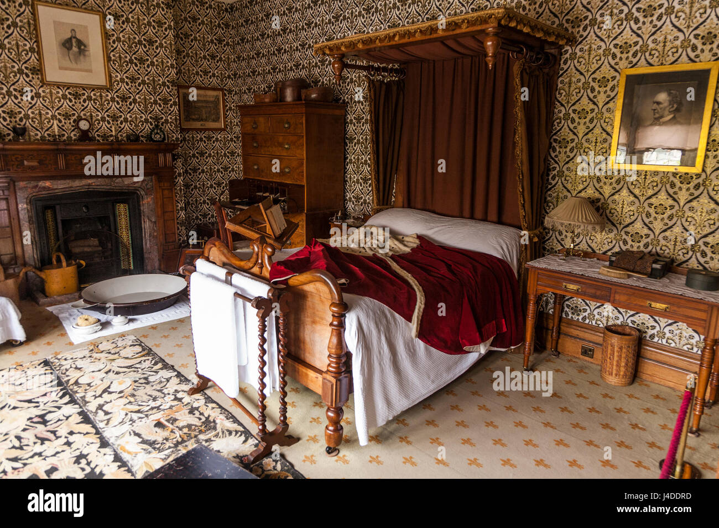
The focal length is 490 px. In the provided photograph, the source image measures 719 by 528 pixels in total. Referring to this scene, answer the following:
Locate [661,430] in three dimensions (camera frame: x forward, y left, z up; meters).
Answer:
(3.08, -1.91, -1.06)

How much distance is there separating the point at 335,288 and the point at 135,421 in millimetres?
1671

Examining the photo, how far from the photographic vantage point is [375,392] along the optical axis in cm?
284

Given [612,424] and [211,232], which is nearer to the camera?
[612,424]

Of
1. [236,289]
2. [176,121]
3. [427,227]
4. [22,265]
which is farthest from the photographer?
[176,121]

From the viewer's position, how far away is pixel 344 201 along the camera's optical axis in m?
5.89

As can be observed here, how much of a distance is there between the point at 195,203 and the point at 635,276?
5829 millimetres

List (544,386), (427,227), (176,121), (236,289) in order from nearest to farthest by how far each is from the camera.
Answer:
(236,289)
(544,386)
(427,227)
(176,121)

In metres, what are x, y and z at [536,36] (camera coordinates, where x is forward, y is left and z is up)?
(3.32, -1.21, 1.56)

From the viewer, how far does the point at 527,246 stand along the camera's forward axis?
4023 mm

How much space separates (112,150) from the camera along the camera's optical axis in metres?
5.63

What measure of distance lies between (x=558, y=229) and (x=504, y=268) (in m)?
0.72

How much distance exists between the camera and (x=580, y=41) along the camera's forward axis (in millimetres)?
3754

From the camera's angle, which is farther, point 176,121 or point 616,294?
point 176,121

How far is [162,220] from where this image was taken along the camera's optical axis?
20.4 feet

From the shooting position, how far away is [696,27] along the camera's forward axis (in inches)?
127

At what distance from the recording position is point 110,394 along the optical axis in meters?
3.43

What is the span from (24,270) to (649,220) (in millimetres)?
5780

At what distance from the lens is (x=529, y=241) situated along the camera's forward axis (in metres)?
4.00

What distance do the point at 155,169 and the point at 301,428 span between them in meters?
4.26

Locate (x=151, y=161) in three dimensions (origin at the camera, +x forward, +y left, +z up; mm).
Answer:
(5988, 2559, 1264)

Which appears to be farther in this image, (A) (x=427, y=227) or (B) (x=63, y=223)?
(B) (x=63, y=223)

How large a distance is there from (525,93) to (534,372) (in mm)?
2185
